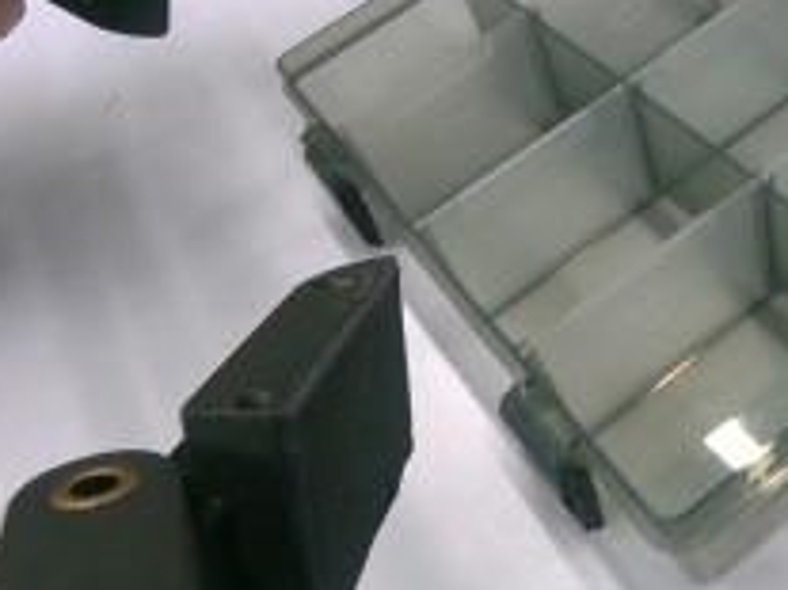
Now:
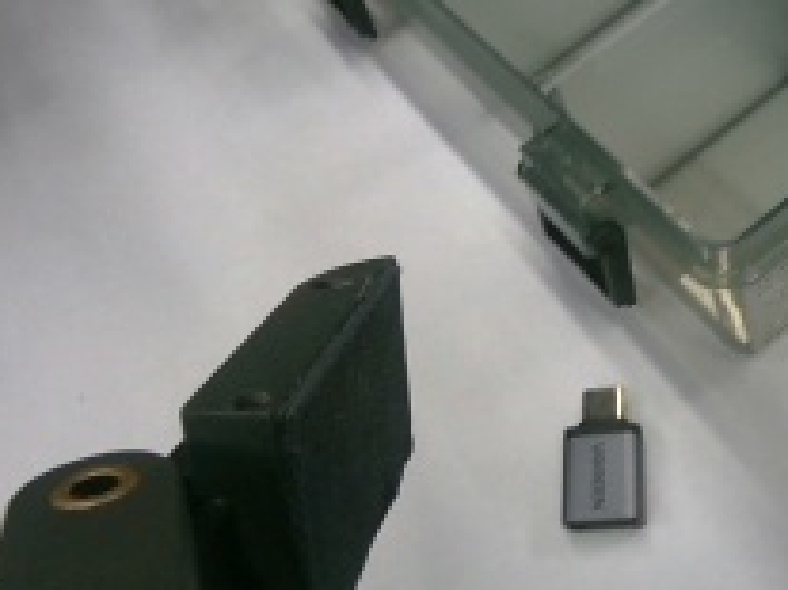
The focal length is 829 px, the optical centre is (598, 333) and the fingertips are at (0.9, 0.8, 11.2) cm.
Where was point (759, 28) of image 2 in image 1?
[720, 273]
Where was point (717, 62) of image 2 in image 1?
[683, 304]
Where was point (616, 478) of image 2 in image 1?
out of view
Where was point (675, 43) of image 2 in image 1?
[643, 300]
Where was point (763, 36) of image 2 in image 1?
[724, 278]
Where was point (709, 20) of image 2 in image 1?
[673, 279]
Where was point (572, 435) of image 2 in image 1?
out of view
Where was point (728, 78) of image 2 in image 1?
[693, 315]
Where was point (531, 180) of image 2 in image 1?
[510, 424]
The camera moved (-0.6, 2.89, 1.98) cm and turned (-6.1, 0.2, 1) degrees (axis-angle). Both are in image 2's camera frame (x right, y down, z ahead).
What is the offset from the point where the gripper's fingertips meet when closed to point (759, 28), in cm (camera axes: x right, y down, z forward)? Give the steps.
Match in image 1: (720, 273)
Lens distortion: small
Without the rotation = (720, 273) rotated by (6.1, -0.2, -1) degrees = (717, 181)
Parallax in y = 181 - 28 = 153 px
Pixels from centre = 181 - 333 = -152 px
Depth = (focal length * move down - pixels from centre * move ahead) / parallax = (829 * 2.89 - (-152) * 1.98) / 153 = (2395.81 - (-300.96)) / 153 = 2696.77 / 153 = 17.6 cm
Right of the camera = (x - centre x) * depth / focal length = (759 - 598) * 17.6 / 829 = 3.4 cm
Down from the camera = (y - centre y) * depth / focal length = (28 - 333) * 17.6 / 829 = -6.5 cm
From the fingertips = (right, down, depth) - fingertips = (3.4, -6.5, 17.6) - (0.9, 0.8, 11.2) = (2.5, -7.3, 6.4) cm
If I closed now, would that point be between the fingertips? no
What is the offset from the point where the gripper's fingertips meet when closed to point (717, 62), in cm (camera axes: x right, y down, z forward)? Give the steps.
Match in image 1: (683, 304)
Lens distortion: small
Without the rotation = (683, 304) rotated by (6.1, -0.2, -1) degrees = (680, 214)
Parallax in y = 214 - 62 = 152 px
Pixels from centre = 214 - 333 = -119 px
Depth = (focal length * move down - pixels from centre * move ahead) / parallax = (829 * 2.89 - (-119) * 1.98) / 152 = (2395.81 - (-235.62)) / 152 = 2631.43 / 152 = 17.3 cm
Right of the camera = (x - centre x) * depth / focal length = (717 - 598) * 17.3 / 829 = 2.5 cm
Down from the camera = (y - centre y) * depth / focal length = (62 - 333) * 17.3 / 829 = -5.7 cm
From the fingertips = (right, down, depth) - fingertips = (2.5, -5.7, 17.3) - (0.9, 0.8, 11.2) = (1.6, -6.5, 6.1) cm
If I closed now, would that point be between the fingertips? no
